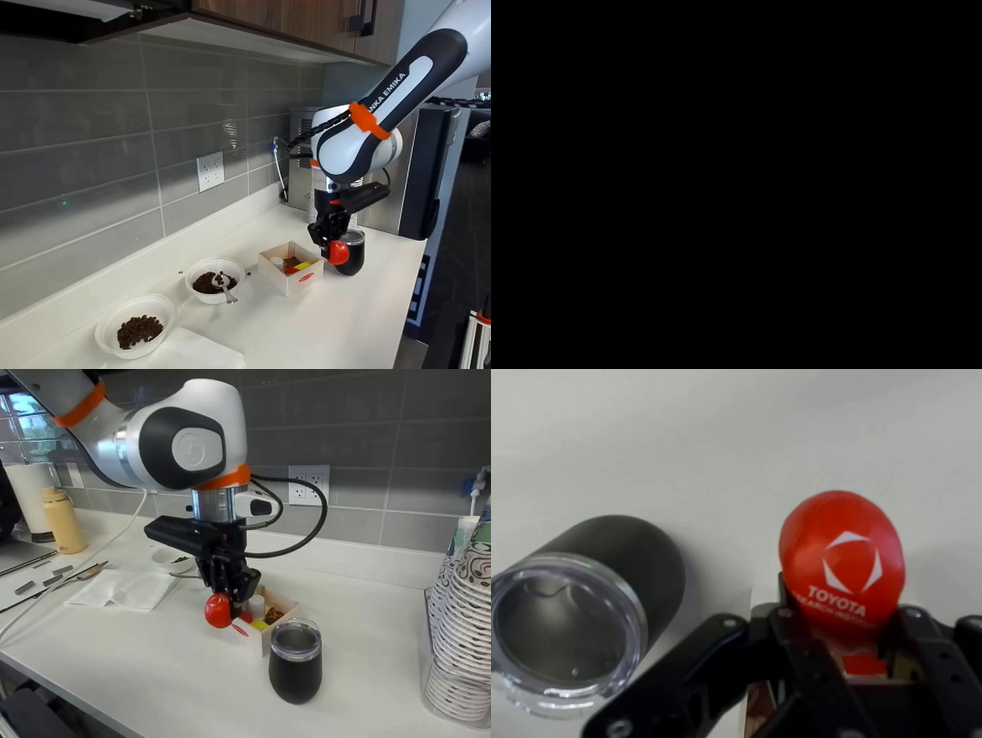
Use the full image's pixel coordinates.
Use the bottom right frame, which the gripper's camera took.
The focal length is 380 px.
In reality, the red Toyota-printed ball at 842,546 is 4.4 centimeters wide.
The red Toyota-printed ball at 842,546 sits 12.8 centimeters from the camera.
